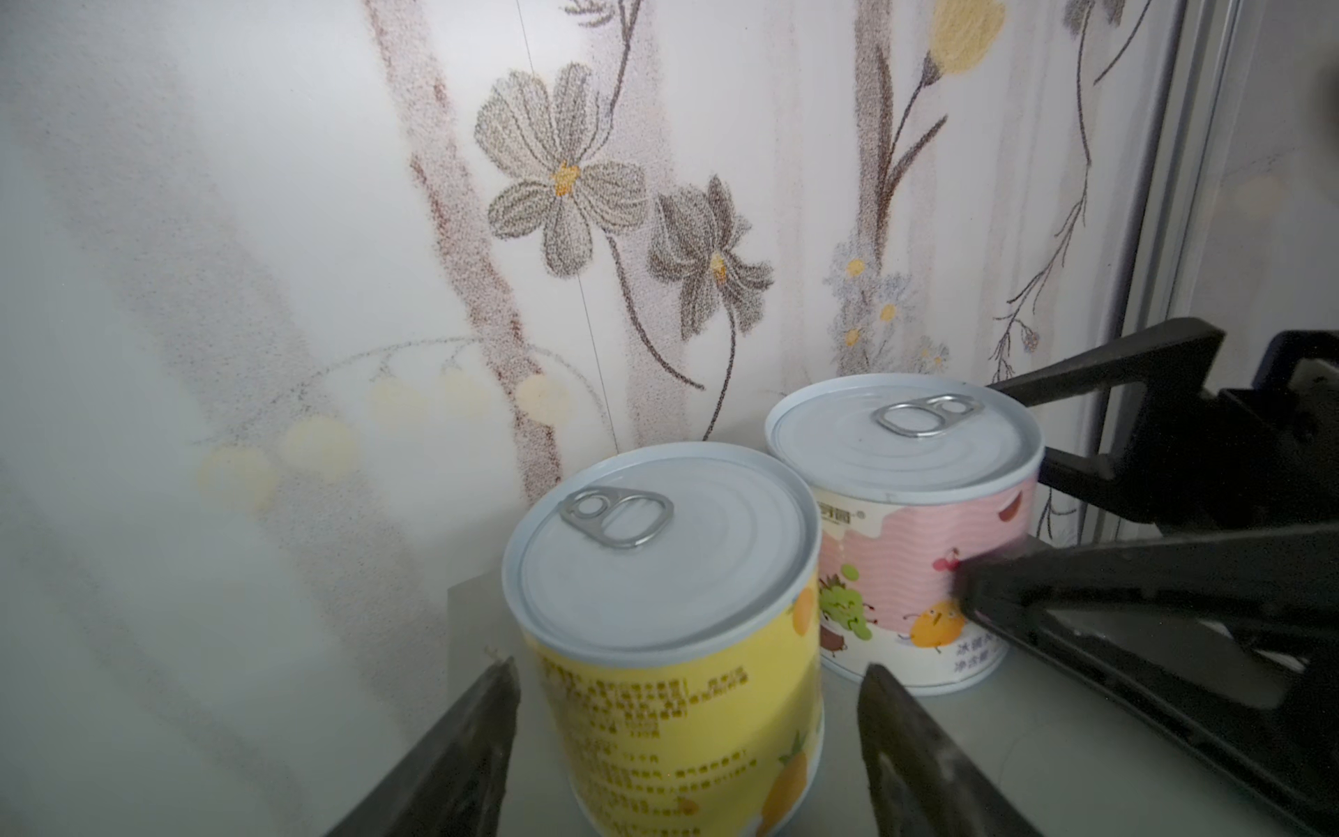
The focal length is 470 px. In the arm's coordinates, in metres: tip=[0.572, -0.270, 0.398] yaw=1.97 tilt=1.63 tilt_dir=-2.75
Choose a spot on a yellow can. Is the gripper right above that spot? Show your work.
Yellow can: at (662, 559)
Where the gripper would land: (680, 683)
Gap right in the image ≈ -0.002 m
Gap up in the image ≈ 0.018 m
Image right, in the arm's axes = (cos(yaw), sin(yaw)) = (cos(1.97), sin(1.97)) = (-0.389, 0.921)
Image up, in the arm's axes = (-sin(yaw), cos(yaw)) = (-0.921, -0.389)
Move = gap right * image right + gap up * image up = -0.002 * (-0.389, 0.921) + 0.018 * (-0.921, -0.389) = (-0.016, -0.009) m
New position = tip + move = (0.572, -0.270) + (-0.016, -0.009) = (0.556, -0.279) m
Length of the move = sqrt((-0.016)^2 + (-0.009)^2) = 0.018 m
Lined up (within 0.02 m)? 0.018 < 0.02, so yes
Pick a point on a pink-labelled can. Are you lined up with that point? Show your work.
Pink-labelled can: at (913, 455)
Where the gripper would land: (680, 683)
Gap right in the image ≈ 0.066 m
Gap up in the image ≈ 0.047 m
Image right, in the arm's axes = (cos(yaw), sin(yaw)) = (cos(1.97), sin(1.97)) = (-0.389, 0.921)
Image up, in the arm's axes = (-sin(yaw), cos(yaw)) = (-0.921, -0.389)
Move = gap right * image right + gap up * image up = 0.066 * (-0.389, 0.921) + 0.047 * (-0.921, -0.389) = (-0.069, 0.043) m
New position = tip + move = (0.572, -0.270) + (-0.069, 0.043) = (0.503, -0.227) m
Length of the move = sqrt((-0.069)^2 + 0.043^2) = 0.081 m
Lined up (within 0.02 m)? 0.081 >= 0.02, so no
